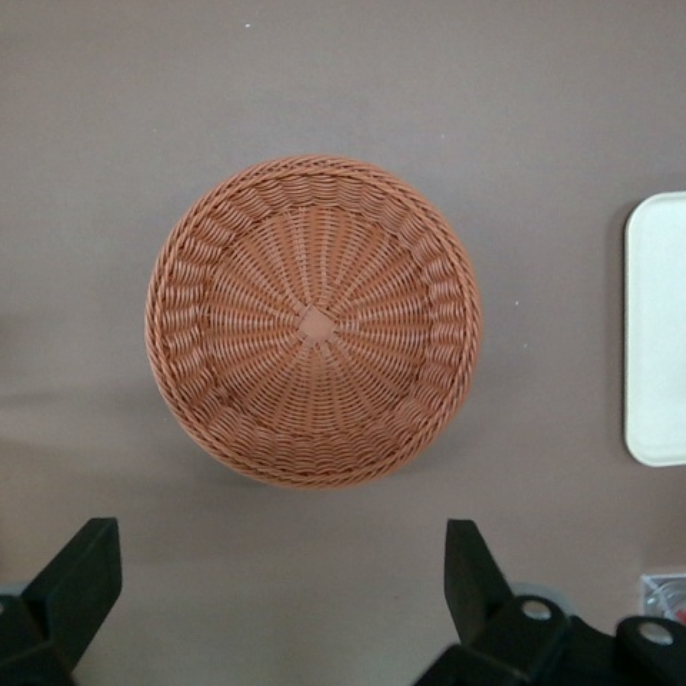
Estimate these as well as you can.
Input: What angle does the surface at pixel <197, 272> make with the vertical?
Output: 33 degrees
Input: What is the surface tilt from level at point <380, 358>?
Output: 2 degrees
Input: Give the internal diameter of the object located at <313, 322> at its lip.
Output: 27.2 cm
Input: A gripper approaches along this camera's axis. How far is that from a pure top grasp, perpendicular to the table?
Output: 8 degrees
